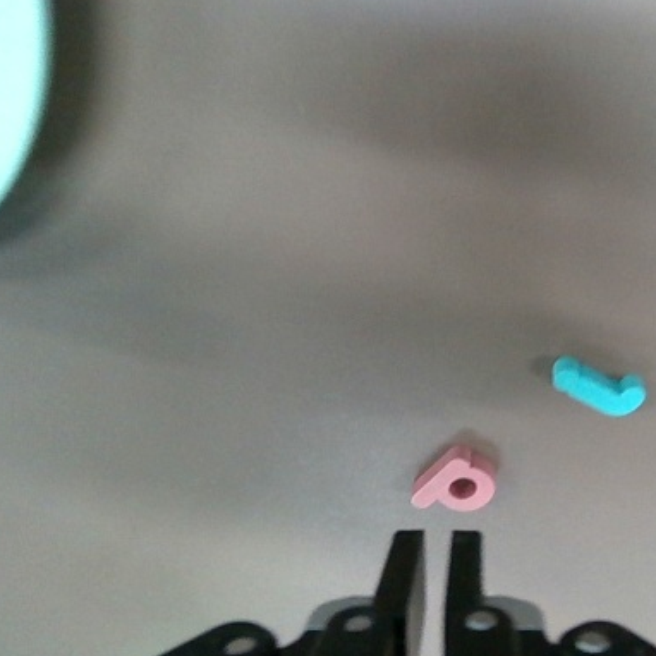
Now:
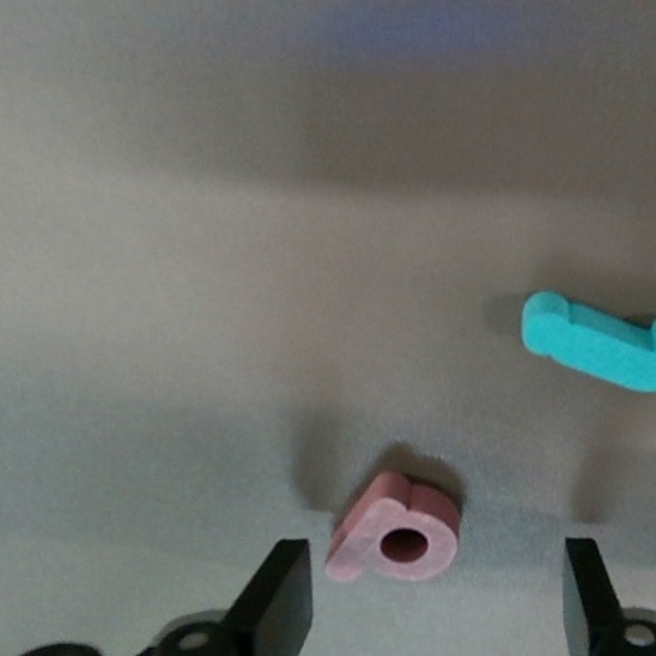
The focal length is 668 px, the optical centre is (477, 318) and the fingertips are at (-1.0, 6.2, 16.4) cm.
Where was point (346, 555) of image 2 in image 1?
[426, 491]
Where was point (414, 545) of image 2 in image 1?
[468, 488]
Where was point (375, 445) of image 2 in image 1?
[453, 428]
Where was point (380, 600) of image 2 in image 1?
[443, 520]
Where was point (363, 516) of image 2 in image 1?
[441, 469]
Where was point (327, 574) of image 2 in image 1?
[412, 502]
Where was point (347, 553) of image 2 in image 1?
[427, 491]
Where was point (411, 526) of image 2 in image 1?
[469, 477]
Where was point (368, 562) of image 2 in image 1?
[439, 496]
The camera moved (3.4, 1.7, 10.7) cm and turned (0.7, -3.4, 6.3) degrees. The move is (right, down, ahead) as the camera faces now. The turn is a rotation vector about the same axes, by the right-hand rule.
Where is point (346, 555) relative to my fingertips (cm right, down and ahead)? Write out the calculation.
In image 1: (426, 491)
Lens distortion: small
Without the rotation = (426, 491) rotated by (-0.7, 3.4, -6.3) degrees = (485, 502)
Parallax in x = 485 - 346 = 139 px
Pixels from centre = 485 - 477 = 8 px
Depth = (focal length * move right - pixels from centre * move ahead) / parallax = (668 * 3.4 - 8 * 10.7) / 139 = (2271.2 - 85.6) / 139 = 2185.6 / 139 = 15.7 cm
Right of the camera = (x - centre x) * depth / focal length = (346 - 477) * 15.7 / 668 = -3.1 cm
Down from the camera = (y - centre y) * depth / focal length = (555 - 318) * 15.7 / 668 = 5.6 cm
Offset = (right, down, depth) - fingertips = (-3.1, 5.6, 15.7) - (-1.0, 6.2, 16.4) = (-2.1, -0.6, -0.7) cm
Between the fingers? maybe
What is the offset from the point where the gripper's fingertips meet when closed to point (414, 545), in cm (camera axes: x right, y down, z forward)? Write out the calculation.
In image 1: (468, 488)
Lens distortion: small
Without the rotation = (468, 488) rotated by (-0.7, 3.4, -6.3) degrees = (527, 495)
Parallax in x = 527 - 414 = 113 px
Pixels from centre = 527 - 477 = 50 px
Depth = (focal length * move right - pixels from centre * move ahead) / parallax = (668 * 3.4 - 50 * 10.7) / 113 = (2271.2 - 535) / 113 = 1736.2 / 113 = 15.4 cm
Right of the camera = (x - centre x) * depth / focal length = (414 - 477) * 15.4 / 668 = -1.5 cm
Down from the camera = (y - centre y) * depth / focal length = (545 - 318) * 15.4 / 668 = 5.2 cm
Offset = (right, down, depth) - fingertips = (-1.5, 5.2, 15.4) - (-1.0, 6.2, 16.4) = (-0.5, -1.0, -1.0) cm
Between the fingers? maybe
